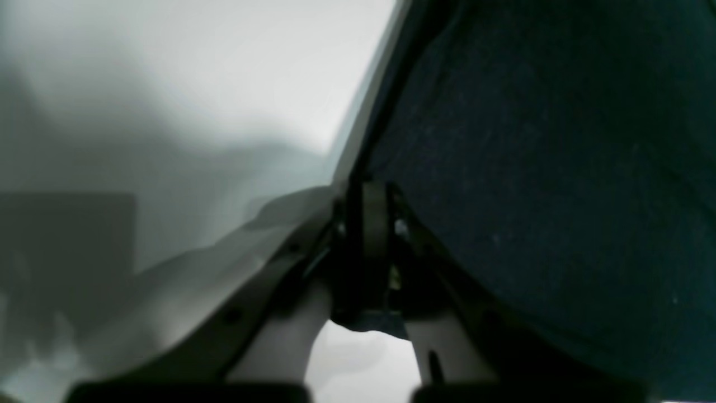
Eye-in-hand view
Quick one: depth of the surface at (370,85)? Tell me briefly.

I'd estimate 0.135 m.

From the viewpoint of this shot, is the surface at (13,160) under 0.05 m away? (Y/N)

N

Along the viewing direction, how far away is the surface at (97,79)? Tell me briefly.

It's about 0.107 m away.

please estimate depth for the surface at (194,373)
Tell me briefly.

Roughly 0.049 m.

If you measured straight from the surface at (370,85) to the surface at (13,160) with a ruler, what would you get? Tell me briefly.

They're about 0.136 m apart.

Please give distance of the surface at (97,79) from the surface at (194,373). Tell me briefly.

Roughly 0.115 m.

